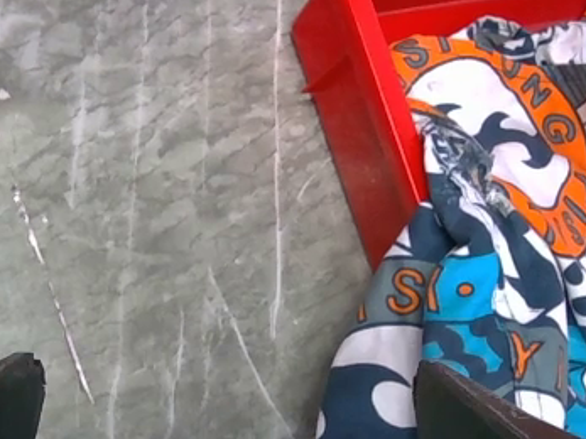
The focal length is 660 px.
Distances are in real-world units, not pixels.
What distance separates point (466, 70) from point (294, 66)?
0.305 feet

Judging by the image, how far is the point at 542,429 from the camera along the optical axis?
3.99 inches

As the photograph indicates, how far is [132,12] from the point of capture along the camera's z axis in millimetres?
345

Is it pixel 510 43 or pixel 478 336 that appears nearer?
pixel 478 336

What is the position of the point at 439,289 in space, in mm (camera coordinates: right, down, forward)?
(60, 29, 272)

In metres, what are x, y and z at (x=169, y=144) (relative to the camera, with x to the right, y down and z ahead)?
(-0.062, -0.037, 0.337)

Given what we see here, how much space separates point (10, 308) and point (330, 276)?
16.4 cm

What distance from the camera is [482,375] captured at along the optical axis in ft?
0.851

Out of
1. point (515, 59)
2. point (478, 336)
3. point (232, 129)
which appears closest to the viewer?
point (478, 336)

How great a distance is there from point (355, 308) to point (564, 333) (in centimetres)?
11.3

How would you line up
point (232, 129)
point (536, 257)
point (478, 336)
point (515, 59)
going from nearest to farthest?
point (478, 336) < point (536, 257) < point (232, 129) < point (515, 59)

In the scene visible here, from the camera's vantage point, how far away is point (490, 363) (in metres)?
0.262

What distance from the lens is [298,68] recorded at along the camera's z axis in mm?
382

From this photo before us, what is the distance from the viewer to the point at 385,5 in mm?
402

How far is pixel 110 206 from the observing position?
0.316 m

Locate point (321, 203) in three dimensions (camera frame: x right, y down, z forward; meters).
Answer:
(0.015, -0.008, 0.369)

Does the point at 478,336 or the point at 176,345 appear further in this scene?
the point at 176,345

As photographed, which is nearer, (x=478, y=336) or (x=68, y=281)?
(x=478, y=336)

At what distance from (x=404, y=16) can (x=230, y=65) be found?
0.122 metres

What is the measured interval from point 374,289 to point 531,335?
0.225 ft

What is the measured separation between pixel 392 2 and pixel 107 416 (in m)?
0.281

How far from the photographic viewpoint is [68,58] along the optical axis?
1.065 feet

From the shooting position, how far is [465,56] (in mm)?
371
